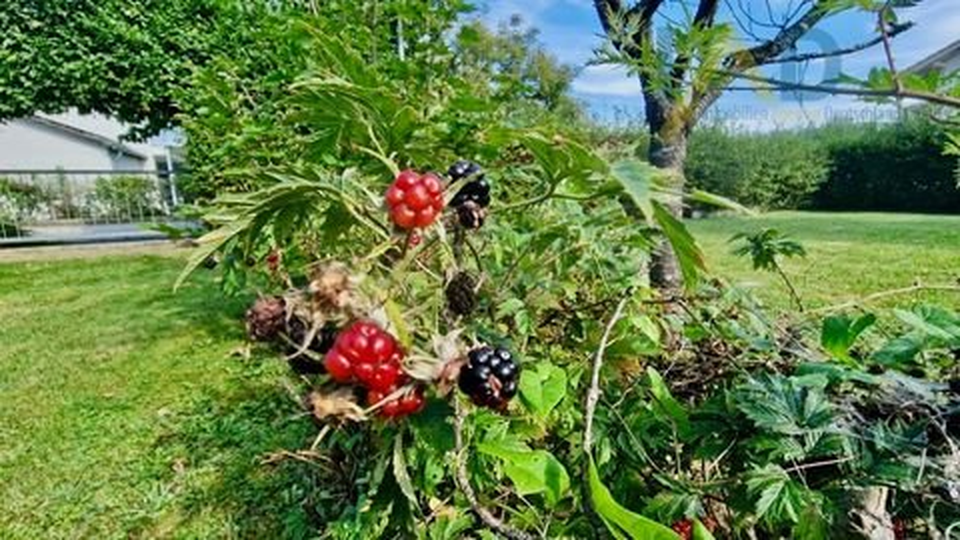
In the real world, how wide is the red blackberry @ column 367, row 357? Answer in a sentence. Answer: Edge to edge, the red blackberry @ column 367, row 357 spans 19 millimeters.
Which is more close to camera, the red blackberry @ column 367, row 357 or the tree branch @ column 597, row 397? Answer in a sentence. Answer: Of the red blackberry @ column 367, row 357 and the tree branch @ column 597, row 397, nearest the camera position is the red blackberry.
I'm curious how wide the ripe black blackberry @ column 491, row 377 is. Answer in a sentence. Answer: The estimated width of the ripe black blackberry @ column 491, row 377 is 21 millimeters.
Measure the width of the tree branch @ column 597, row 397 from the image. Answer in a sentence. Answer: The tree branch @ column 597, row 397 measures 4 millimeters across.
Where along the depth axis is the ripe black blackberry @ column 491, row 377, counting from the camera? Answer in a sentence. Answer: The image puts the ripe black blackberry @ column 491, row 377 at a depth of 257 millimeters.
